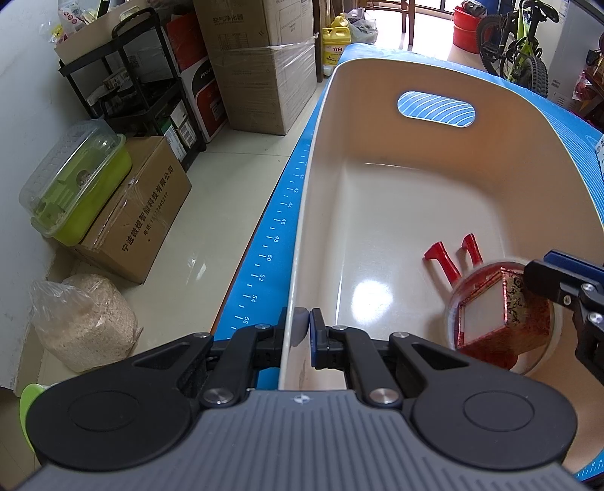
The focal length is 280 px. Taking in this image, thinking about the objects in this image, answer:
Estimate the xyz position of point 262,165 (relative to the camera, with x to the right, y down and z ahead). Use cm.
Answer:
(-13.9, -27.3, 90.8)

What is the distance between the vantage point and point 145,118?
66.9cm

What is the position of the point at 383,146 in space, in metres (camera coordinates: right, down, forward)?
(0.081, -0.104, 0.270)

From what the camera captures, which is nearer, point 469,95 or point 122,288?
point 469,95

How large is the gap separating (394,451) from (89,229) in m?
0.765

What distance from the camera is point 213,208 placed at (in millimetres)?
833

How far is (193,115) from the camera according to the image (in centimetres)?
86.3

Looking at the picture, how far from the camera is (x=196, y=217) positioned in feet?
2.691

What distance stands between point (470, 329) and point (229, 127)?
111.1 centimetres

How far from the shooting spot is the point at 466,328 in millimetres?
144

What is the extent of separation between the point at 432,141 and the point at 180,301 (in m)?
0.687

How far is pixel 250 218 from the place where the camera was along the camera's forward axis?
805 millimetres

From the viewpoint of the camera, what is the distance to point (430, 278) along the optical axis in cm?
22.3

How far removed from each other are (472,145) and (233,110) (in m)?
0.918

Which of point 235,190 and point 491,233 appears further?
point 235,190

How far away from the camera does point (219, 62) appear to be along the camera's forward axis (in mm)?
753

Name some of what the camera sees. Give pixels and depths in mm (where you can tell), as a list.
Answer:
- beige bin (313, 159)
- green lidded container (76, 181): 498 mm
- round clear case (491, 325)
- bicycle (521, 42)

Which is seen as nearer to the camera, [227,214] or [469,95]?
[469,95]
